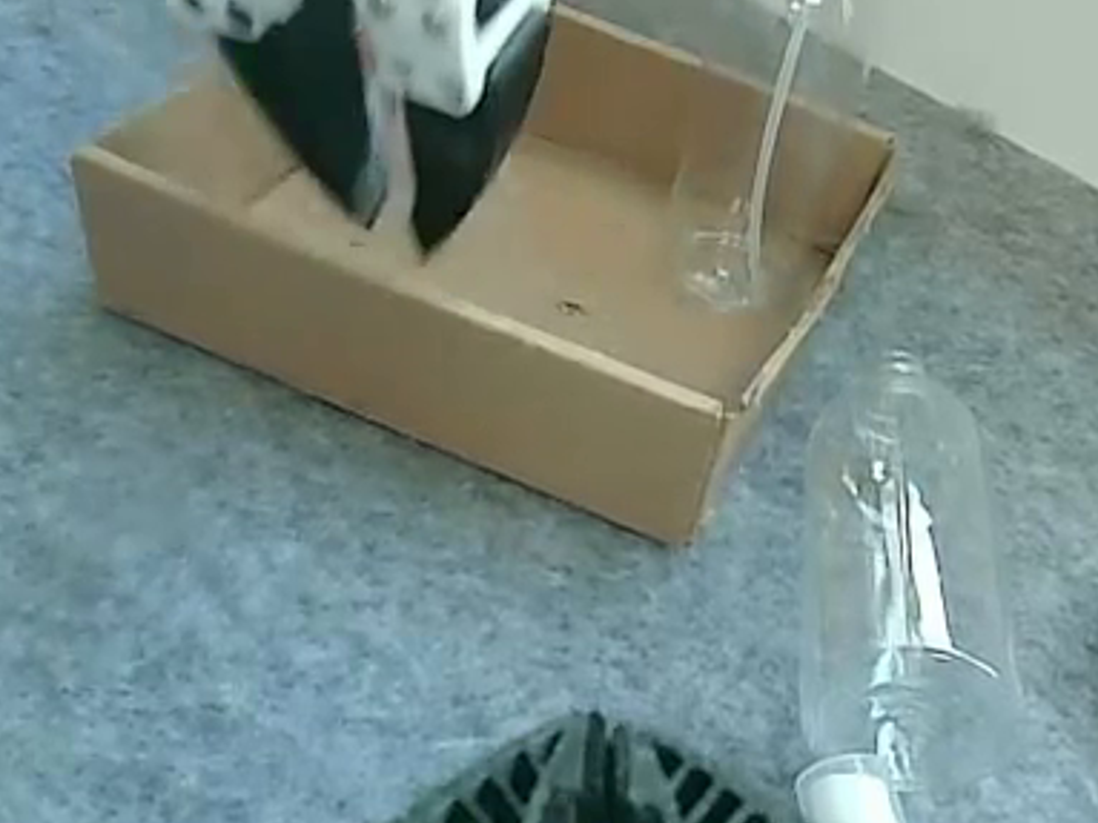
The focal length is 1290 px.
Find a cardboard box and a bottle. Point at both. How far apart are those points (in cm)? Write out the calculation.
Cardboard box: pixel (540, 354), depth ≈ 26.1 cm
Bottle: pixel (758, 162), depth ≈ 32.6 cm
Offset in the image plane ≈ 7.3 cm
Depth offset = 32.6 − 26.1 = 6.5 cm
Distance = √(offset in the image plane² + depth offset²) = √(7.3² + 6.5²) = 9.8 cm
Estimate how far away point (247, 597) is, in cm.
25.2
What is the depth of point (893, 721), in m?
0.26
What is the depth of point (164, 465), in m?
0.27
